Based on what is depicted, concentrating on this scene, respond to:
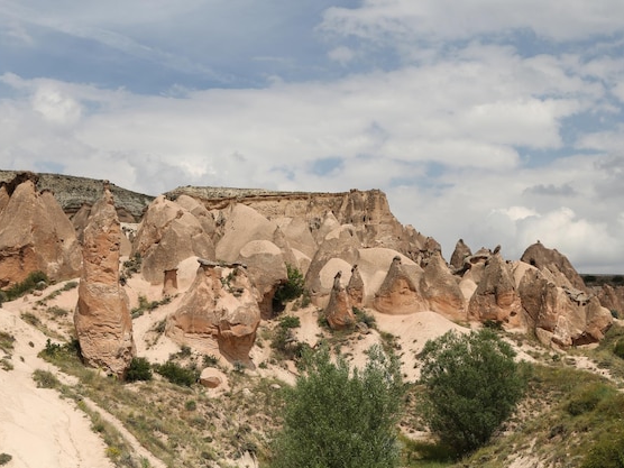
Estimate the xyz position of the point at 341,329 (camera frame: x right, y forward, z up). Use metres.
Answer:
(1.47, 38.91, -4.72)

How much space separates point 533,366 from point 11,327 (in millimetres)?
21998

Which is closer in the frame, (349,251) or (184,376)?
(184,376)

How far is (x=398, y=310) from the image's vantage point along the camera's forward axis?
40.8m

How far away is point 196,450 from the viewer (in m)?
22.6

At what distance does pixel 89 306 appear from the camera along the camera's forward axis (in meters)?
25.4

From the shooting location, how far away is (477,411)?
28.6 m

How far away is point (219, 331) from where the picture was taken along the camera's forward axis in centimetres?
3097

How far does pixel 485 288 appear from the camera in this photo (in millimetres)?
41531

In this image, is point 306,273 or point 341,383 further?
point 306,273

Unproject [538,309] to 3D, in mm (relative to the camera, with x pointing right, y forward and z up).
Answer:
(12128, 42156, -4034)

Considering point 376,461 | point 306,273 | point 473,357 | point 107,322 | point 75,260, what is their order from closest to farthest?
point 376,461 < point 107,322 < point 473,357 < point 75,260 < point 306,273

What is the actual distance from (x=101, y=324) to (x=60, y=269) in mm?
12177

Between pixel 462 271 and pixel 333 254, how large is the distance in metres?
9.51

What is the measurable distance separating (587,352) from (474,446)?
12900 mm

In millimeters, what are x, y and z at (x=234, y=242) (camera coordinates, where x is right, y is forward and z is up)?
(-4506, 45406, -520)

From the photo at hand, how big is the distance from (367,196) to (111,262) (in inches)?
2086

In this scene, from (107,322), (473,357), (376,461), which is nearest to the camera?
(376,461)

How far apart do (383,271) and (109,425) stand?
87.0 feet

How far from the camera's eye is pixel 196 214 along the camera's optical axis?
164 ft

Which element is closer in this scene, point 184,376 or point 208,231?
point 184,376

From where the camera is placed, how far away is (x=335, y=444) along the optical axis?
2070 cm

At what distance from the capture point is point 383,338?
3875 centimetres
